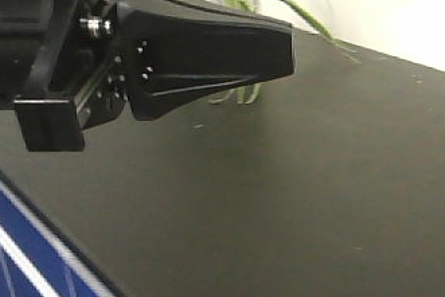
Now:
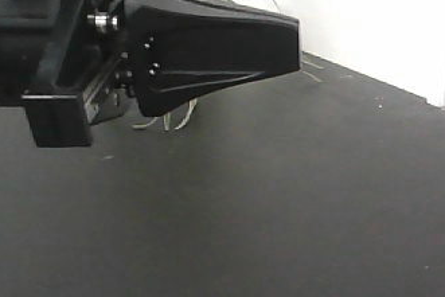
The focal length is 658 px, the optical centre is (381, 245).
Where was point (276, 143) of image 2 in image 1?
[338, 113]
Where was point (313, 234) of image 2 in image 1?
[398, 181]
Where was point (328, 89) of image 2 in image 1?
[366, 69]
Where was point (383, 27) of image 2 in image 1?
[413, 13]
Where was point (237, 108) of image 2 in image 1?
[292, 86]
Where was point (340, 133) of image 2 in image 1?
[391, 105]
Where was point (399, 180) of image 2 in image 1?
out of view
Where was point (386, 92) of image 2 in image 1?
[418, 71]
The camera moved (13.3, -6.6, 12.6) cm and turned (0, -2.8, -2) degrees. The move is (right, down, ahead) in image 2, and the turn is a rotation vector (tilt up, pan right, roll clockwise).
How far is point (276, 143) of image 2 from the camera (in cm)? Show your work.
Match in image 1: (338, 113)
Lens distortion: small
With the camera's turn undone = (338, 113) rotated by (0, 2.8, 2) degrees = (375, 112)
Parallax in x = 375 - 276 = 99 px
Pixels from centre = 375 - 381 = -6 px
Depth = (focal length * move right - pixels from centre * move ahead) / parallax = (658 * 13.3 - (-6) * 12.6) / 99 = (8751.4 - (-75.6)) / 99 = 8827 / 99 = 89.2 cm
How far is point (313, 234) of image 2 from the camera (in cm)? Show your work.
Match in image 1: (398, 181)
Lens distortion: small
With the camera's turn undone = (398, 181) rotated by (0, 2.8, 2) degrees = (432, 182)
Parallax in x = 432 - 313 = 119 px
Pixels from centre = 432 - 381 = 51 px
Depth = (focal length * move right - pixels from centre * move ahead) / parallax = (658 * 13.3 - 51 * 12.6) / 119 = (8751.4 - 642.6) / 119 = 8108.8 / 119 = 68.1 cm
